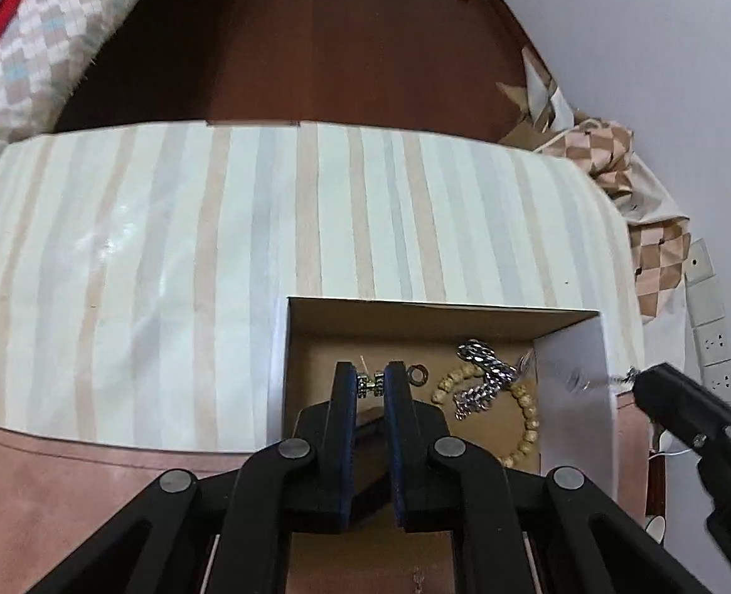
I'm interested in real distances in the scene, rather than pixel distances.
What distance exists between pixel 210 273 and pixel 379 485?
0.527 ft

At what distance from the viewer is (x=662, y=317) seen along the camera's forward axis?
0.634 meters

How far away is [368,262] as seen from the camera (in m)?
0.250

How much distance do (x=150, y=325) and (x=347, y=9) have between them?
124.3 centimetres

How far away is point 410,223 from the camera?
0.868 feet

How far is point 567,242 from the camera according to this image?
28.9 centimetres

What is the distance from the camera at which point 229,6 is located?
91.2cm

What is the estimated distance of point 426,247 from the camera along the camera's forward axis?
10.31 inches

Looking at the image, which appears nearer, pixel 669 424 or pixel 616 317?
pixel 669 424

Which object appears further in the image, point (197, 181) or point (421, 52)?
point (421, 52)

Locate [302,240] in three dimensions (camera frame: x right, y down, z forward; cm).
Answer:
(-4.1, -3.6, 24.4)

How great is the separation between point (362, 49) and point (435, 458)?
45.17 inches

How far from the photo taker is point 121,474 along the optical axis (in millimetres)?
177

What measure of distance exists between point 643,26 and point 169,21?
134.0cm

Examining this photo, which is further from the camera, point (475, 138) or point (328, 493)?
point (475, 138)

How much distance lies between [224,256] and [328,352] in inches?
3.46

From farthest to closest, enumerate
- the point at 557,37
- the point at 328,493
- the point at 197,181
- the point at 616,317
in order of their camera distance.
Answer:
the point at 557,37 → the point at 616,317 → the point at 197,181 → the point at 328,493

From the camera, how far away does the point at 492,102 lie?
0.992m

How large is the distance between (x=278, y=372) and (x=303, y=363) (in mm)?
70

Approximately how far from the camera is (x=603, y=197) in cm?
30.7

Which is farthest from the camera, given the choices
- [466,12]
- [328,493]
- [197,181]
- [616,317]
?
[466,12]

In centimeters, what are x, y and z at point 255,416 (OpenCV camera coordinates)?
(-6.3, 6.9, 20.7)

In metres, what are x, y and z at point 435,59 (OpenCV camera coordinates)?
(0.214, -0.720, 0.998)
